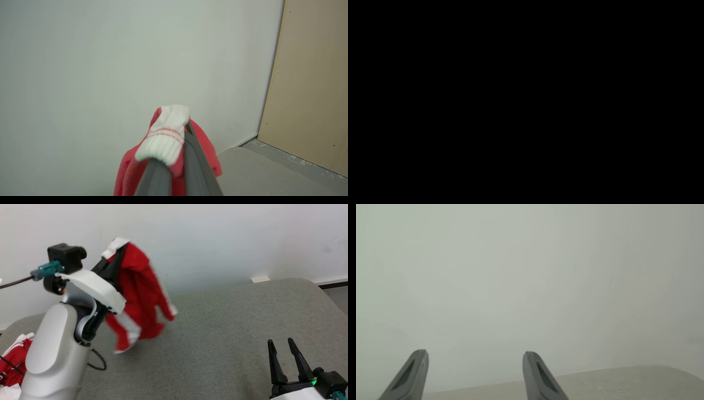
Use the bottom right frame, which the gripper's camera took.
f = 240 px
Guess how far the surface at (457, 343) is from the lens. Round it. The surface at (457, 343) sits about 27 inches away.
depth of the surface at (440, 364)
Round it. 27 inches, roughly.
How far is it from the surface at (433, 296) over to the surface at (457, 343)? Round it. Straight line: 6 inches.
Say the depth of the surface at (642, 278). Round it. Somewhere near 30 inches.
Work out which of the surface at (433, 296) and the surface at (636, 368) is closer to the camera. Should be the surface at (636, 368).
